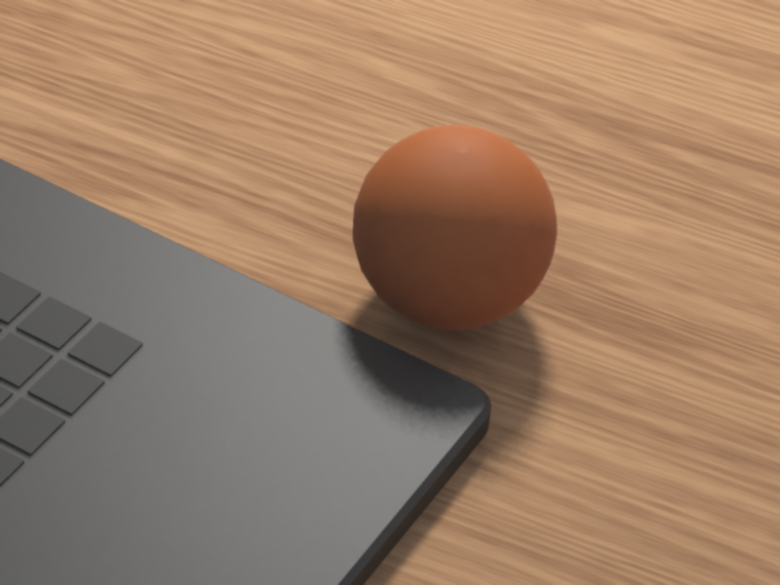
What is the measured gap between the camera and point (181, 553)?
0.648 m

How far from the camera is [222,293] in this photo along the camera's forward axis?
2.371ft

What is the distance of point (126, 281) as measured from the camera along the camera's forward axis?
0.724 metres

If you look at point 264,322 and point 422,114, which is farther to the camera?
point 422,114

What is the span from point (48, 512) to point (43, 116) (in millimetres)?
186

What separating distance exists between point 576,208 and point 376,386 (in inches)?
4.64

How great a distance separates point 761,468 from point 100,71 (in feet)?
0.892

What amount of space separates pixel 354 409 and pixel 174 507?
0.064 meters

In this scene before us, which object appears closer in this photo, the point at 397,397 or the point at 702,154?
the point at 397,397

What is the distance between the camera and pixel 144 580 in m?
0.641

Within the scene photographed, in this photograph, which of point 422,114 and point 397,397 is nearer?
point 397,397

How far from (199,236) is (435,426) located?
117 mm

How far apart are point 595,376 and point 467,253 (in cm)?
6.3

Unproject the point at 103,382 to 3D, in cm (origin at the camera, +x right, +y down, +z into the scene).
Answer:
(-8.4, 2.6, 69.2)

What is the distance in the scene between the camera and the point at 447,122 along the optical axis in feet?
2.646

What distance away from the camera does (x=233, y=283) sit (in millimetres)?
726

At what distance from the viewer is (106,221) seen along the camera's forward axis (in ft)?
2.438

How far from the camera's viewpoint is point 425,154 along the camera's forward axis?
0.700 m

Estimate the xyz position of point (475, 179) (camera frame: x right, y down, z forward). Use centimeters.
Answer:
(2.5, -3.3, 69.4)

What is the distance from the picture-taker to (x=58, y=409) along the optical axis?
0.684 meters

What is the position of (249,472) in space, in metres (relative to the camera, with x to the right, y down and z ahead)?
(-0.040, 0.051, 0.671)
